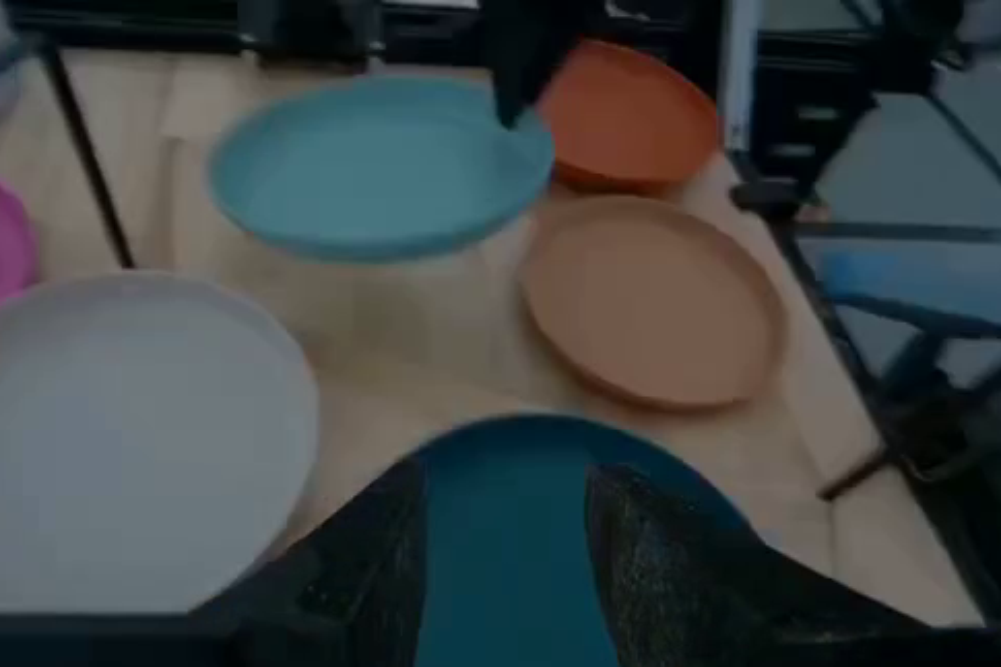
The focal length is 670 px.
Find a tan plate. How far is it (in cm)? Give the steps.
Pixel: (651, 298)
Opposite edges: (535, 242), (772, 367)
Size in the image = sqrt((772 - 535)^2 + (367 - 242)^2) = 268 px
Actual size ≈ 18.3 cm
Distance = focal length * actual size / size in the image = 670 * 18.3 / 268 = 45.8 cm
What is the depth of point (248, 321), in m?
0.336
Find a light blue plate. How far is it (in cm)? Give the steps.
Pixel: (376, 172)
Opposite edges: (209, 169), (550, 169)
Size in the image = 550 - 209 = 341 px
Actual size ≈ 18.4 cm
Distance = focal length * actual size / size in the image = 670 * 18.4 / 341 = 36.2 cm
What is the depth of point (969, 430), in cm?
37.3
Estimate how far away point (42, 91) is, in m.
0.526
